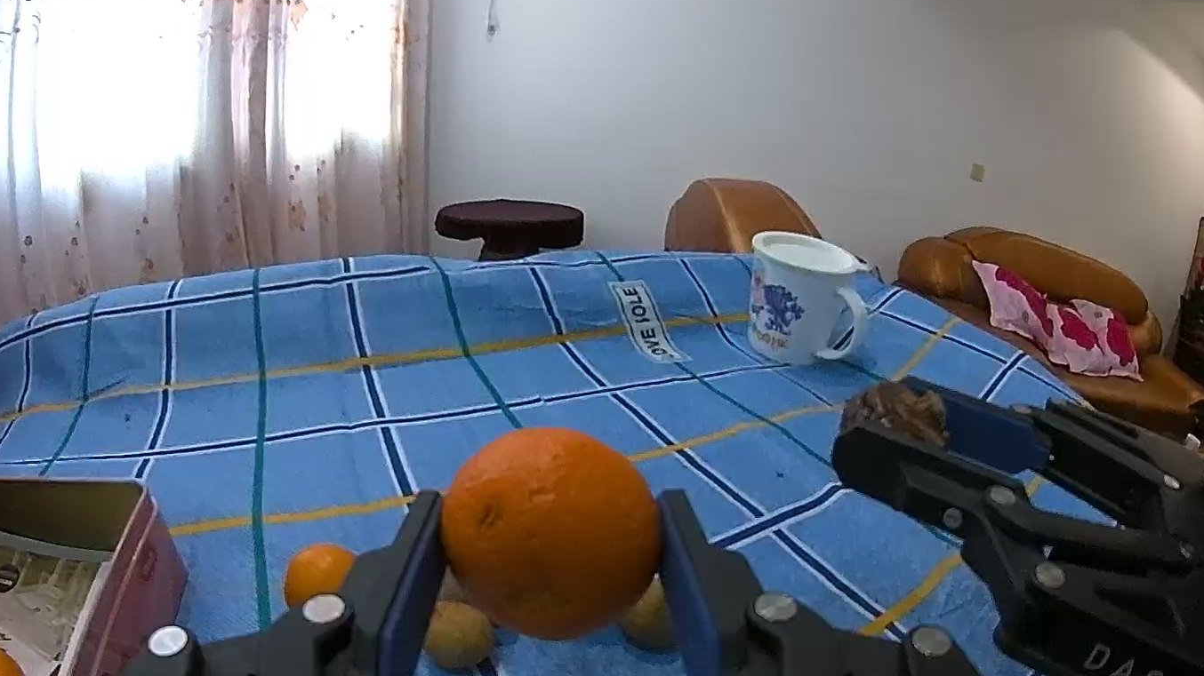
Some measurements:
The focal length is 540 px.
(1) To pick up the small orange seen at (548, 519), how wide is it across? In cm, please. A rough figure will do.
Solution: Around 4 cm
(2) distance camera the blue checked cloth
In cm, please. A rough figure will do.
Solution: Around 33 cm
(3) If I'm looking through this camera, how far away is the small orange seen at (548, 519)? In cm, please. A rough figure will do.
Solution: Around 10 cm
